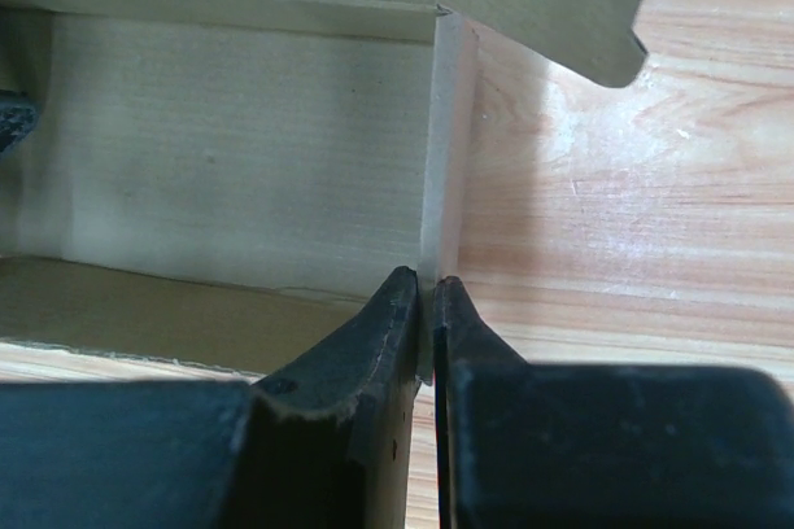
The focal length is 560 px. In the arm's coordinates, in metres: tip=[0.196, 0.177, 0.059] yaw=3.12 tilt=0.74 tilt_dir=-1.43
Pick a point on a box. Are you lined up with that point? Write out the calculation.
Box: pixel (234, 43)
Going straight down, the gripper lands at: (452, 247)
Offset right in the image ≈ -0.066 m
Offset up in the image ≈ 0.069 m
Image right, in the arm's axes = (cos(yaw), sin(yaw)) = (cos(3.12), sin(3.12)) = (-1.000, 0.022)
Image up, in the arm's axes = (-sin(yaw), cos(yaw)) = (-0.022, -1.000)
Move = offset right × image right + offset up × image up = -0.066 × (-1.000, 0.022) + 0.069 × (-0.022, -1.000) = (0.064, -0.070) m
Target = tip + move = (0.196, 0.177) + (0.064, -0.070) = (0.260, 0.107) m
Distance to move = √(0.064² + (-0.070)²) = 0.095 m
Lined up (within 0.02 m)? 0.095 ≥ 0.02, so no
